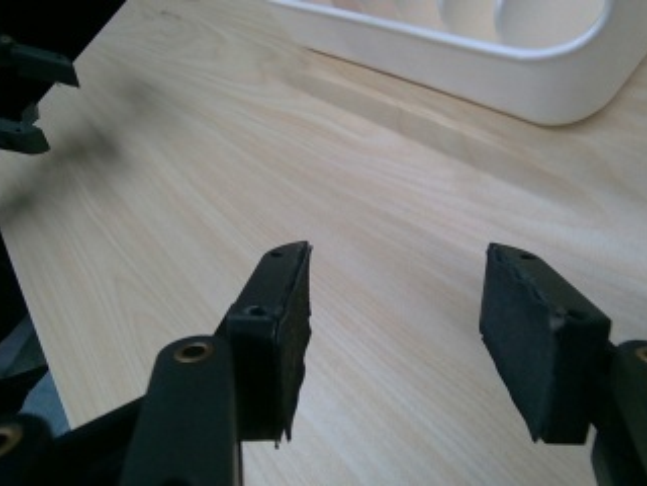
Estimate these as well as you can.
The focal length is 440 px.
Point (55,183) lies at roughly 42 cm from the camera.
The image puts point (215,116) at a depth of 33 cm.
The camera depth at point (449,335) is 17 cm.
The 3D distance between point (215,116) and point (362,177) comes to 15 cm.
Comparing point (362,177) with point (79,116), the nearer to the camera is point (362,177).
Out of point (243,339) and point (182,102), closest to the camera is point (243,339).
